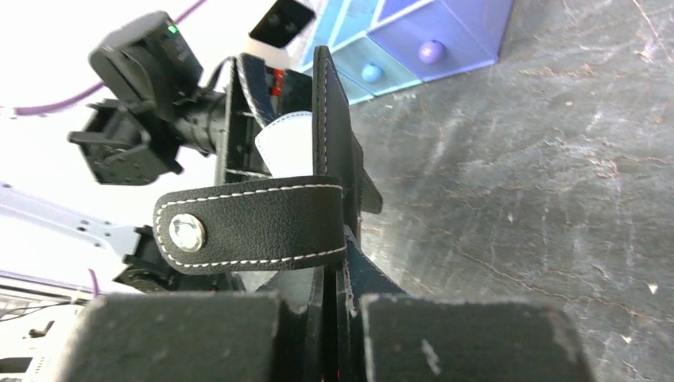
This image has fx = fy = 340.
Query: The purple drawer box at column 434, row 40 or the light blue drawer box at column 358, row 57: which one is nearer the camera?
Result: purple drawer box
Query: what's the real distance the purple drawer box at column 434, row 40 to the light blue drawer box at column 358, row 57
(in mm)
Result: 80
